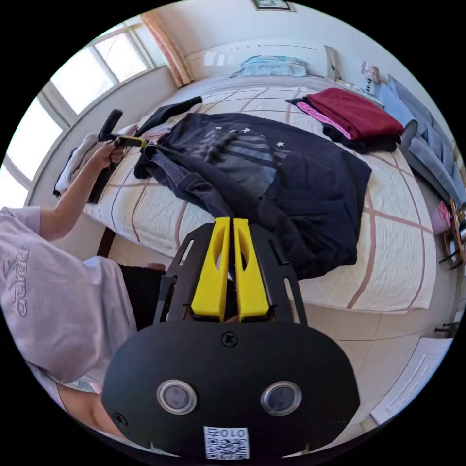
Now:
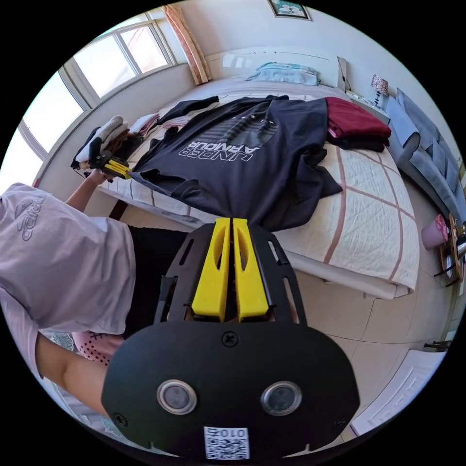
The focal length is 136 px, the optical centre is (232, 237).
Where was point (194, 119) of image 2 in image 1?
[175, 126]
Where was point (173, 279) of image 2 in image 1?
on the gripper
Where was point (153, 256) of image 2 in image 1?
[148, 305]
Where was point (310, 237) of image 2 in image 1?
[335, 286]
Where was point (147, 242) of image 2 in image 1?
[139, 290]
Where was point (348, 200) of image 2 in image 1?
[377, 231]
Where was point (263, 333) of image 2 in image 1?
on the gripper
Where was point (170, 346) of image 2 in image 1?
on the gripper
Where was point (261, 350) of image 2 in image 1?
on the gripper
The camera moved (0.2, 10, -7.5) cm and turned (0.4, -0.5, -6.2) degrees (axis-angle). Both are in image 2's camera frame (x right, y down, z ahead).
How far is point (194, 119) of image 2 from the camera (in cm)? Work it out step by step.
Match in image 1: (175, 126)
Lens distortion: too large to triangulate
Depth ≈ 49.2 cm
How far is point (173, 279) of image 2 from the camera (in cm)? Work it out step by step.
Match in image 1: it moves with the camera, so can't triangulate
Depth ≈ 7.1 cm
